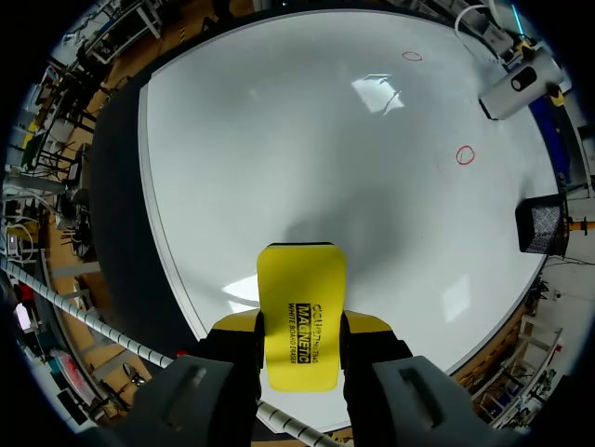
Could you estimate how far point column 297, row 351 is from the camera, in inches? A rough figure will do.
4

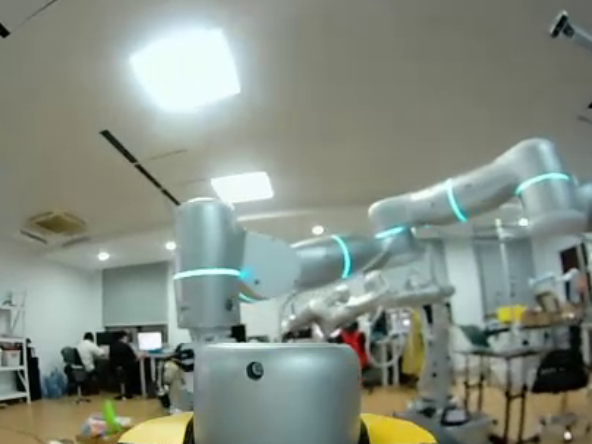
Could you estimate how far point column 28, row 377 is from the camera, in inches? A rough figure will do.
115

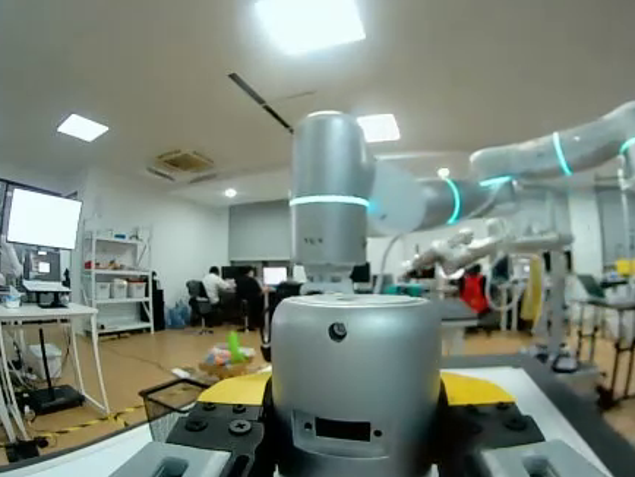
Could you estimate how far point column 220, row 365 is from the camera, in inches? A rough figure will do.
95

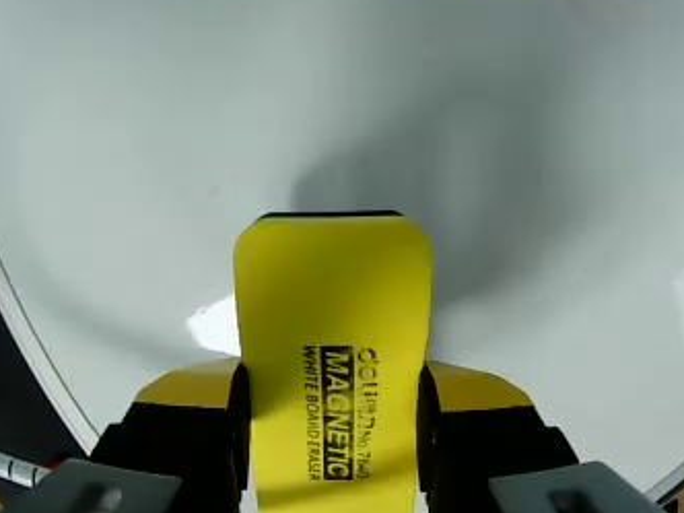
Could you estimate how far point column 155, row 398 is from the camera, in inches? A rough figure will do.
3

